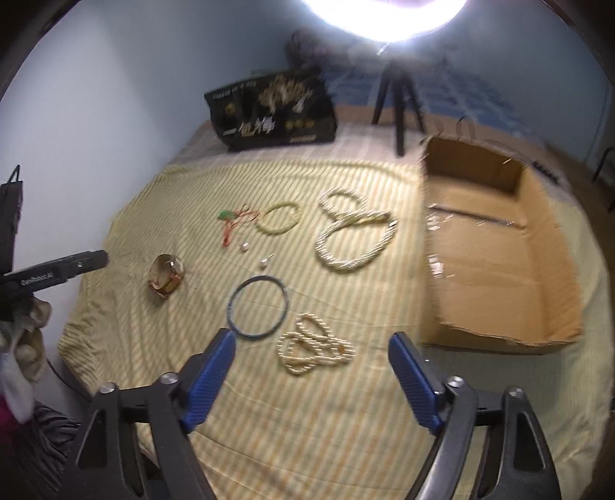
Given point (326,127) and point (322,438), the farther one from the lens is point (326,127).
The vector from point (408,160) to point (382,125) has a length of 13.3 centimetres.
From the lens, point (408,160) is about 34.0 centimetres away.
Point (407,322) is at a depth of 19.6 centimetres.
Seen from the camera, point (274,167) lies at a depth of 37.3 centimetres.
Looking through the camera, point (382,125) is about 41.8 centimetres away.
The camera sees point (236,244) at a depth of 29.4 centimetres.
